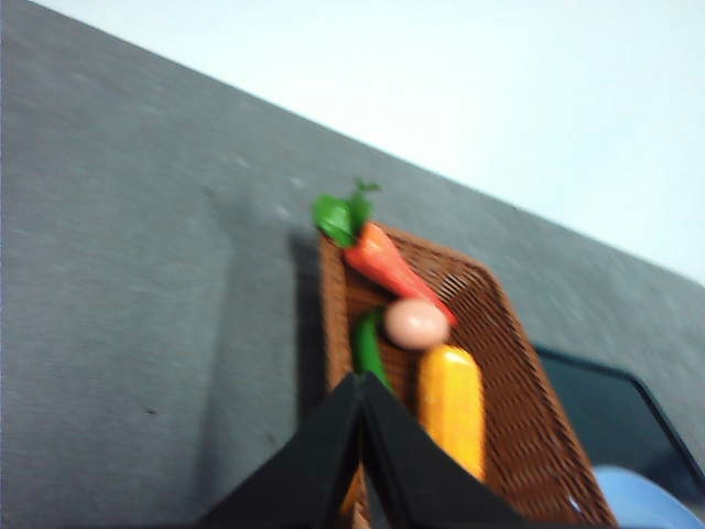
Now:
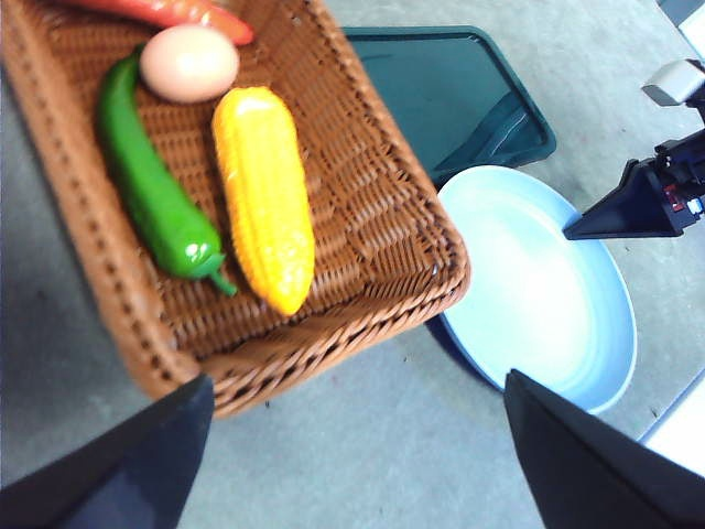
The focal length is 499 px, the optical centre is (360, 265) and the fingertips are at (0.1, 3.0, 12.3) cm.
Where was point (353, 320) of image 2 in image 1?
out of view
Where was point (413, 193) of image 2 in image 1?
[572, 467]
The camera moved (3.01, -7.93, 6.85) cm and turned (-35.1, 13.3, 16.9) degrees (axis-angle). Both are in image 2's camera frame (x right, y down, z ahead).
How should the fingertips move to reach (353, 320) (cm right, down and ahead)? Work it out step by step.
In image 1: out of view, so can't triangulate
Depth by eye: about 25.6 cm
Right of the camera = (x - centre x) * depth / focal length = (353 - 360) * 25.6 / 499 = -0.4 cm
Down from the camera = (y - centre y) * depth / focal length = (320 - 265) * 25.6 / 499 = 2.8 cm
Offset = (right, down, depth) - fingertips = (-0.4, 2.8, 25.6) - (0.1, 3.0, 12.3) = (-0.5, -0.2, 13.3) cm
If I closed now, would that point be between the fingertips? no
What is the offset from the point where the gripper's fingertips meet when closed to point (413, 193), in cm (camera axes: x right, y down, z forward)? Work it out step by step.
In image 1: (572, 467)
Lens distortion: small
Without the rotation = (572, 467) rotated by (35.1, -13.3, -16.9) degrees = (442, 101)
Shift in y = 101 - 193 = -92 px
Pixels from centre = 101 - 265 = -164 px
Depth = (focal length * move down - pixels from centre * move ahead) / shift = (499 * (-7.93) - (-164) * 6.85) / (-92) = (-3957.07 - (-1123.4)) / (-92) = -2833.67 / (-92) = 30.8 cm
Right of the camera = (x - centre x) * depth / focal length = (413 - 360) * 30.8 / 499 = 3.3 cm
Down from the camera = (y - centre y) * depth / focal length = (193 - 265) * 30.8 / 499 = -4.4 cm
Offset = (right, down, depth) - fingertips = (3.3, -4.4, 30.8) - (0.1, 3.0, 12.3) = (3.2, -7.4, 18.5) cm
If I closed now, would that point be between the fingertips? no
